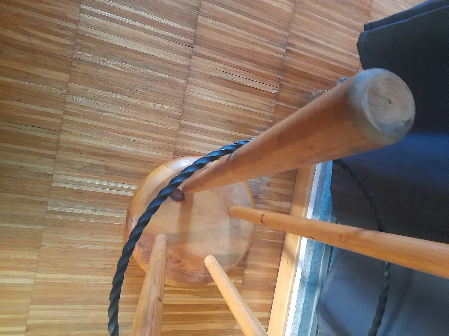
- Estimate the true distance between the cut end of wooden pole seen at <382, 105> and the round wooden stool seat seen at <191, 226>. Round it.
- About 23 inches
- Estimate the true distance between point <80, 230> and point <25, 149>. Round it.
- About 8 inches
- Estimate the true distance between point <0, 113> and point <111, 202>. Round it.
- About 12 inches
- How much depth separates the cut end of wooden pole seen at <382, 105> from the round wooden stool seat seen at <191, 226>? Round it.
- About 21 inches
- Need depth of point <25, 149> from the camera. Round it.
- About 29 inches
